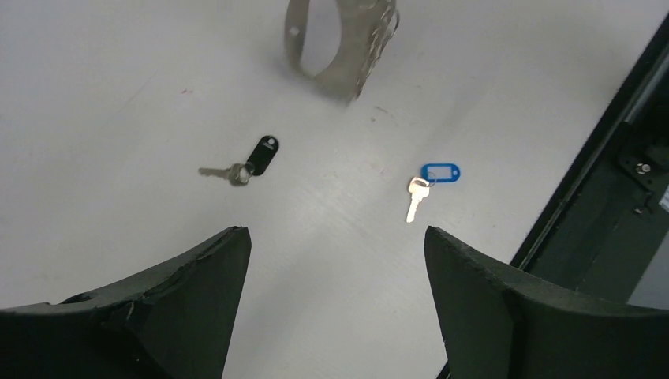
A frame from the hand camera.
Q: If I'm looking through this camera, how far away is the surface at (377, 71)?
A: Around 40.5 cm.
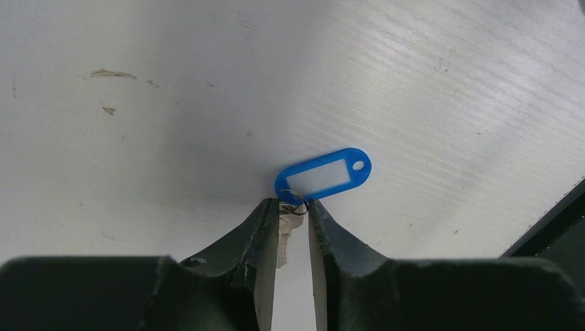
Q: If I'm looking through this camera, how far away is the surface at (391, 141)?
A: Around 14.0 cm.
